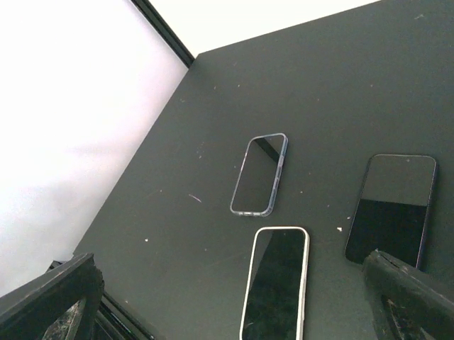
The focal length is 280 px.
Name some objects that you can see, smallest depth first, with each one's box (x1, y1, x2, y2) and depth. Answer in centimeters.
black smartphone: [345, 154, 437, 268]; 30.8 cm
white framed smartphone: [239, 227, 309, 340]; 33.1 cm
white framed smartphone: [230, 133, 288, 217]; 44.5 cm

